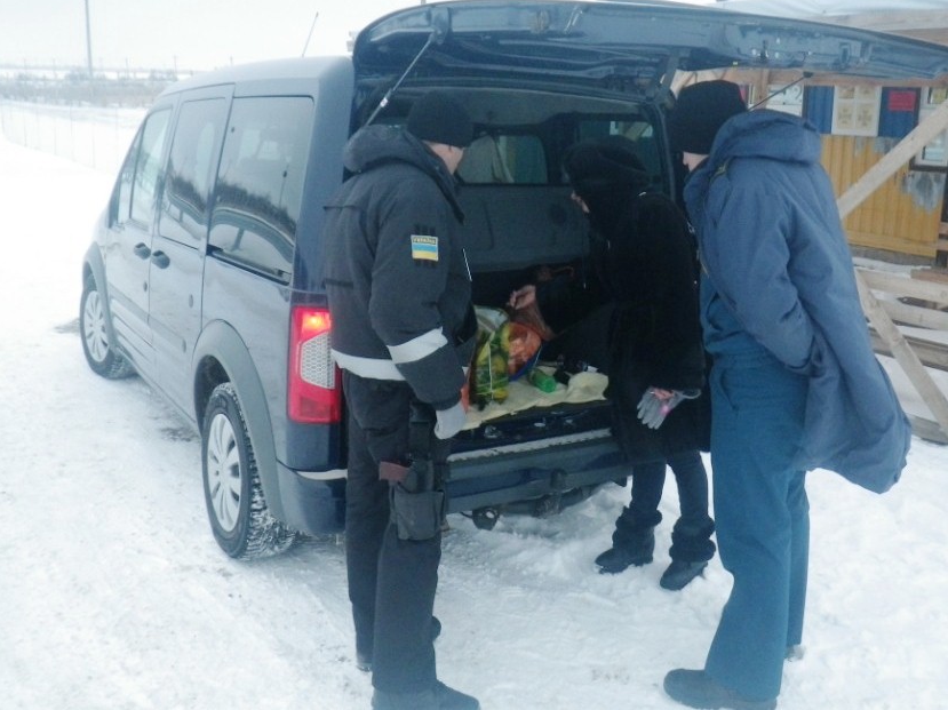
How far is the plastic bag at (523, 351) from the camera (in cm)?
370.5
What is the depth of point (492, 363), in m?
3.473
